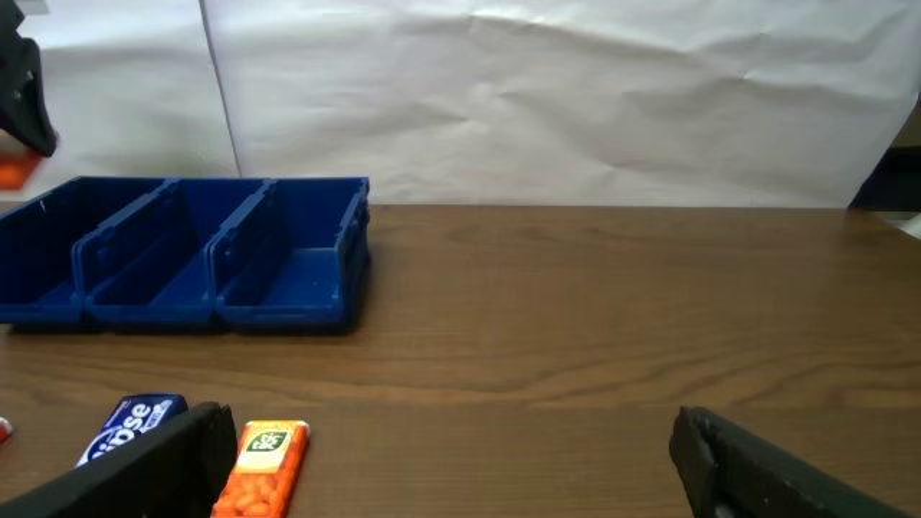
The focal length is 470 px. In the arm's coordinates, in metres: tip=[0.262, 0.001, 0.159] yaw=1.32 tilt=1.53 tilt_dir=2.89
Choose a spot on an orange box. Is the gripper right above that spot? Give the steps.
Orange box: at (266, 461)
Where the gripper would land: below the picture
Offset right in the picture ~ -0.110 m
Offset up in the picture ~ 0.099 m
Picture right, in the arm's axes = (cos(yaw), sin(yaw)) = (cos(1.32), sin(1.32)) = (0.248, 0.969)
Picture up, in the arm's axes = (-sin(yaw), cos(yaw)) = (-0.969, 0.248)
Move = offset right * picture right + offset up * picture up = -0.110 * (0.248, 0.969) + 0.099 * (-0.969, 0.248) = (-0.123, -0.082) m
New position = tip + move = (0.262, 0.001) + (-0.123, -0.082) = (0.139, -0.081) m
Distance to move = sqrt((-0.123)**2 + (-0.082)**2) = 0.148 m
Lined up (within 0.02 m)? 0.148 >= 0.02, so no
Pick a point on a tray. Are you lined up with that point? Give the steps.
Tray: at (288, 311)
Where the gripper would land: below the picture
Offset right in the picture ~ -0.135 m
Offset up in the picture ~ 0.221 m
Picture right, in the arm's axes = (cos(yaw), sin(yaw)) = (cos(1.32), sin(1.32)) = (0.248, 0.969)
Picture up, in the arm's axes = (-sin(yaw), cos(yaw)) = (-0.969, 0.248)
Move = offset right * picture right + offset up * picture up = -0.135 * (0.248, 0.969) + 0.221 * (-0.969, 0.248) = (-0.248, -0.076) m
New position = tip + move = (0.262, 0.001) + (-0.248, -0.076) = (0.014, -0.075) m
Distance to move = sqrt((-0.248)**2 + (-0.076)**2) = 0.259 m
Lined up (within 0.02 m)? 0.259 >= 0.02, so no
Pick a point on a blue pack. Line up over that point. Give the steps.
Blue pack: at (130, 423)
Where the gripper would land: below the picture
Offset right in the picture ~ -0.196 m
Offset up in the picture ~ 0.116 m
Picture right, in the arm's axes = (cos(yaw), sin(yaw)) = (cos(1.32), sin(1.32)) = (0.248, 0.969)
Picture up, in the arm's axes = (-sin(yaw), cos(yaw)) = (-0.969, 0.248)
Move = offset right * picture right + offset up * picture up = -0.196 * (0.248, 0.969) + 0.116 * (-0.969, 0.248) = (-0.161, -0.161) m
New position = tip + move = (0.262, 0.001) + (-0.161, -0.161) = (0.101, -0.160) m
Distance to move = sqrt((-0.161)**2 + (-0.161)**2) = 0.228 m
Lined up before moving (within 0.02 m)? 0.228 >= 0.02, so no
